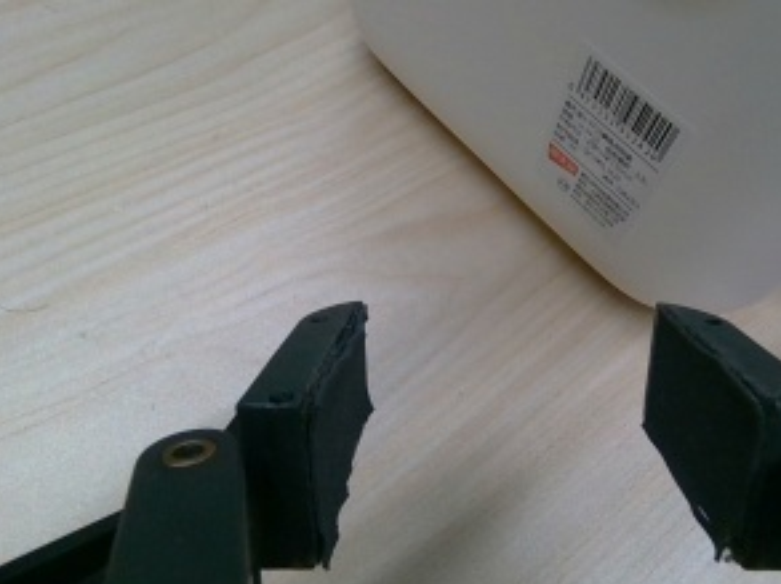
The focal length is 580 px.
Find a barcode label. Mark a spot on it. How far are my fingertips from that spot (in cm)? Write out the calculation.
Where the fingertips would meet: pixel (510, 358), depth ≈ 11.4 cm
Barcode label: pixel (601, 86), depth ≈ 11.9 cm
Forward = object depth - fingertip depth = 11.9 - 11.4 = 0.5 cm
Right of the fingertips ≈ 1.9 cm
Down from the fingertips ≈ -5.6 cm
Total distance = √(forward² + right² + down²) = √(0.5² + 1.9² + (-5.6)²) = 5.9 cm
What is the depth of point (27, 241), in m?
0.152
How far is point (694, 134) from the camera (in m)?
0.109
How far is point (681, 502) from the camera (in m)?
0.141
